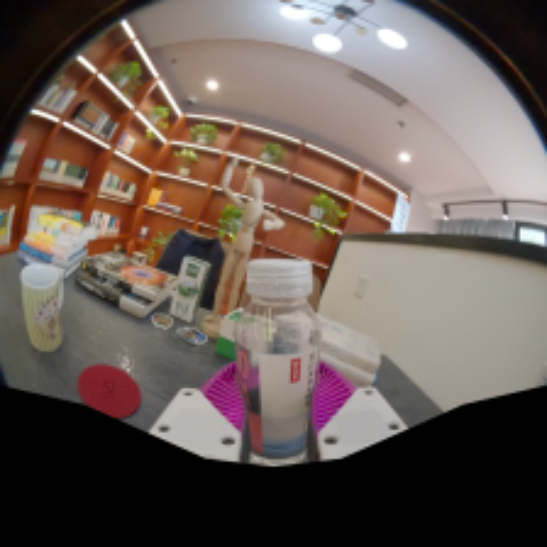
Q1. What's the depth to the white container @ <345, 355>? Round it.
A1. around 37 cm

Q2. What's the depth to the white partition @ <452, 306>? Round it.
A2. around 41 cm

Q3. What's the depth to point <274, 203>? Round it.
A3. around 248 cm

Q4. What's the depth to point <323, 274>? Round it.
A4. around 263 cm

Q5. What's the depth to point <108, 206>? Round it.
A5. around 180 cm

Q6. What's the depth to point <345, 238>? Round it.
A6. around 135 cm

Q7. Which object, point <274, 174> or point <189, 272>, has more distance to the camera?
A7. point <274, 174>

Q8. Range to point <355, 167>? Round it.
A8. around 232 cm

